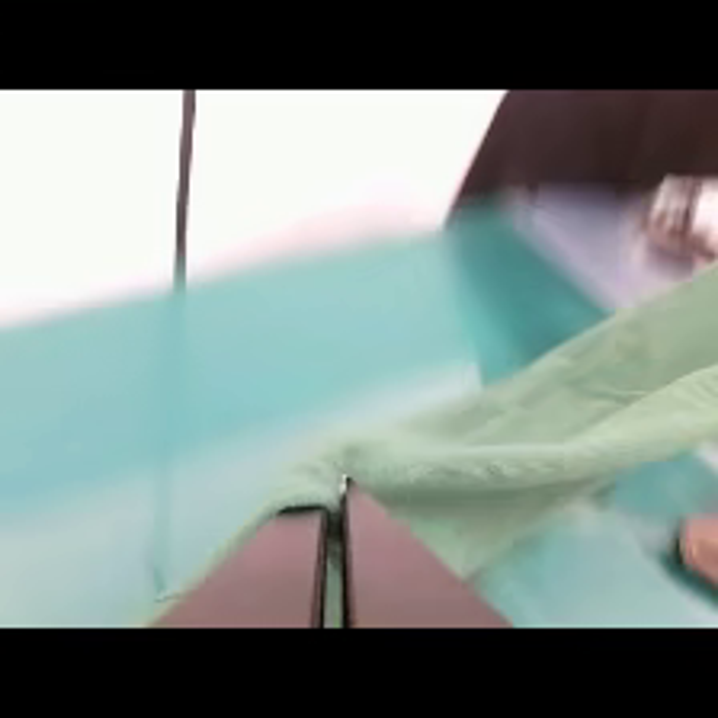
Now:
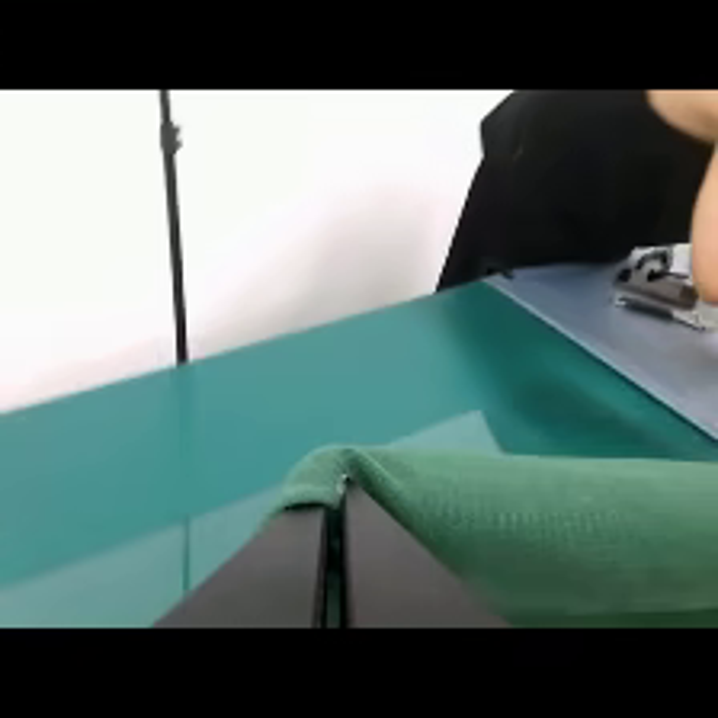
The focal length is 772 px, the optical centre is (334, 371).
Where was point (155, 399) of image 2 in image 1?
[147, 327]
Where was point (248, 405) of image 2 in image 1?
[247, 342]
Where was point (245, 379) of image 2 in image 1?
[244, 314]
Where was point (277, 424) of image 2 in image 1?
[277, 365]
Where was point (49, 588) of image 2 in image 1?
[30, 528]
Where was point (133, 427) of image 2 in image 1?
[122, 357]
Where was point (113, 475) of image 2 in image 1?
[101, 409]
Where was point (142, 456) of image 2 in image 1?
[132, 390]
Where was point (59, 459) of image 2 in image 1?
[42, 386]
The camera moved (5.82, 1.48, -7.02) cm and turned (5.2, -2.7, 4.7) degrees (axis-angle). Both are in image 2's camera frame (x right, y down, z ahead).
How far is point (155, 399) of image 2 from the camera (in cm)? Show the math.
In image 1: (147, 327)
Lens distortion: small
Without the rotation = (147, 327) rotated by (-5.2, 2.7, -4.7) degrees = (185, 411)
Parallax in x = 185 - 155 = 30 px
Pixels from centre = 185 - 334 = -149 px
Depth = (focal length * move right - pixels from centre * move ahead) / parallax = (772 * 5.82 - (-149) * (-7.02)) / 30 = (4493.04 - 1045.98) / 30 = 3447.06 / 30 = 114.9 cm
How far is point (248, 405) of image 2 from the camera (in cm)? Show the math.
In image 1: (247, 342)
Lens distortion: small
Without the rotation = (247, 342) rotated by (-5.2, 2.7, -4.7) degrees = (284, 418)
Parallax in x = 284 - 248 = 36 px
Pixels from centre = 284 - 334 = -50 px
Depth = (focal length * move right - pixels from centre * move ahead) / parallax = (772 * 5.82 - (-50) * (-7.02)) / 36 = (4493.04 - 351) / 36 = 4142.04 / 36 = 115.1 cm
